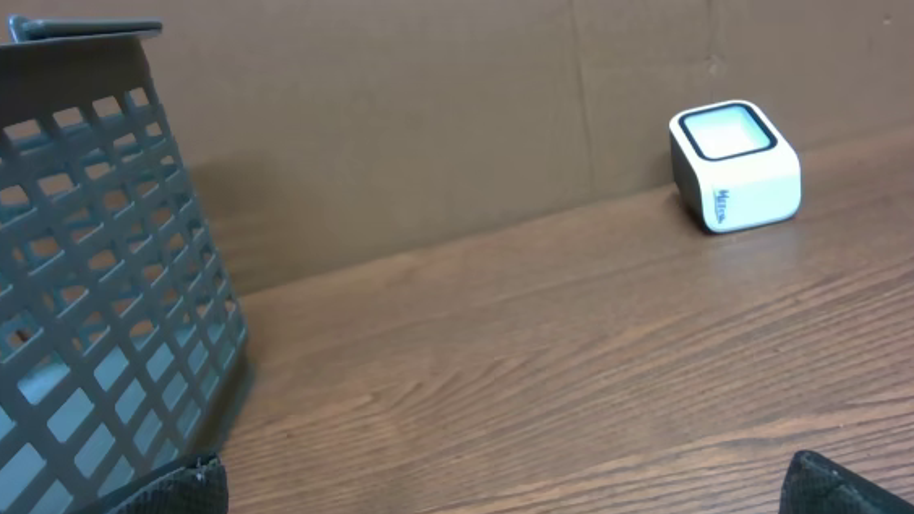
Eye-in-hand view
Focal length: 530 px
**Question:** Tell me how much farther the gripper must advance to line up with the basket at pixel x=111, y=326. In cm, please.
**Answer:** 17.4

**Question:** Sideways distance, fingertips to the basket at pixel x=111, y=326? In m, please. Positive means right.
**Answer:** -0.208

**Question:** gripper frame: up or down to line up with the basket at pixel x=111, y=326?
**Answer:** down

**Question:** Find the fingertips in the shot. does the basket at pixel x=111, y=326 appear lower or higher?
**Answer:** higher

